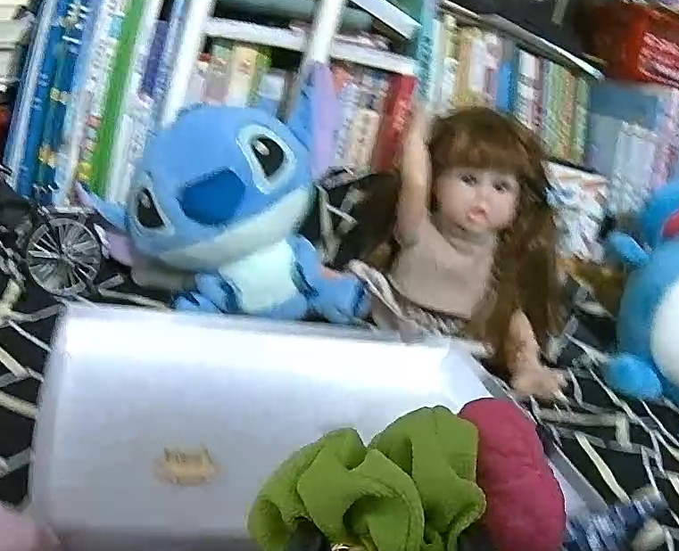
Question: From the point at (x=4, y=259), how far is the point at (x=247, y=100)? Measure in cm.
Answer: I'd say 25.7 centimetres.

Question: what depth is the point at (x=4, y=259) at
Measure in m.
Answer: The depth is 0.500 metres.

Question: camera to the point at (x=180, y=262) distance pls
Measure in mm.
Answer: Depth: 506 millimetres.

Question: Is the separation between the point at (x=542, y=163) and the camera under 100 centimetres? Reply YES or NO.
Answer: YES

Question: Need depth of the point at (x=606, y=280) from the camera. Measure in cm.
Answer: It's 71.0 centimetres away.

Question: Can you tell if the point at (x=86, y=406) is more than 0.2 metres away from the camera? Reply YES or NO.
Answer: YES

